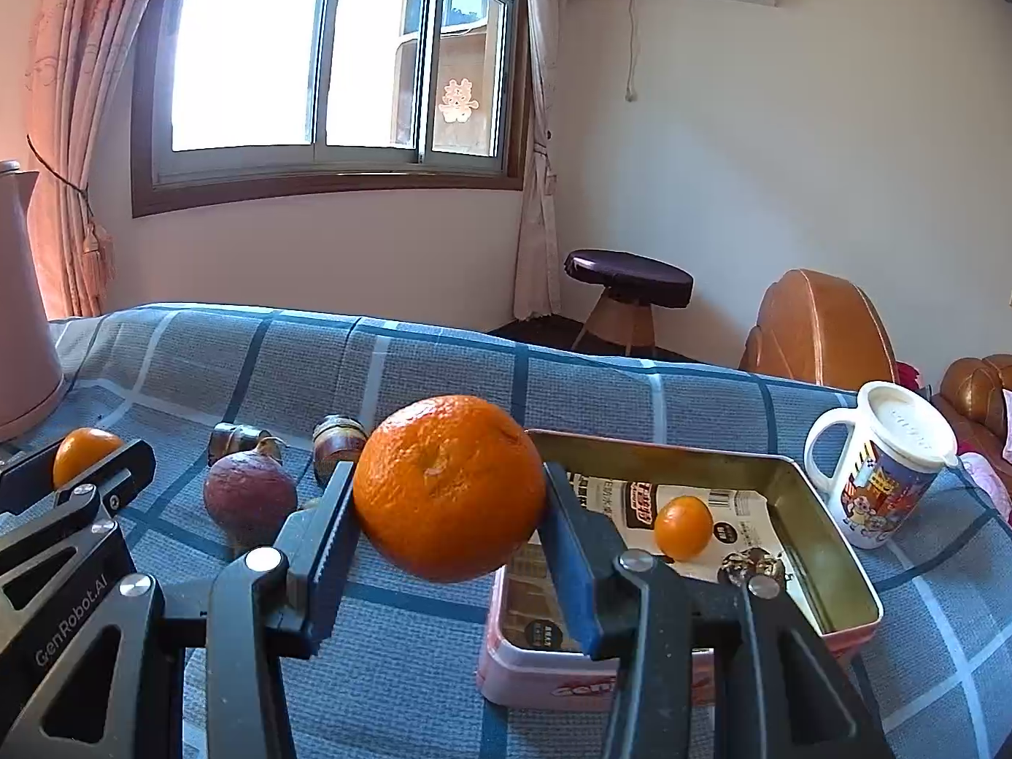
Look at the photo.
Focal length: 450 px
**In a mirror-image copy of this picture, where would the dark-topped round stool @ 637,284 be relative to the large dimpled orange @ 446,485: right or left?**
Left.

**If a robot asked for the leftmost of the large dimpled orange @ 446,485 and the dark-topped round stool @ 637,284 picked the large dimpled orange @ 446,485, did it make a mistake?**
No.

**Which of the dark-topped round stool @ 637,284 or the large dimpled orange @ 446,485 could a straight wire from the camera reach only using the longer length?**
The dark-topped round stool.

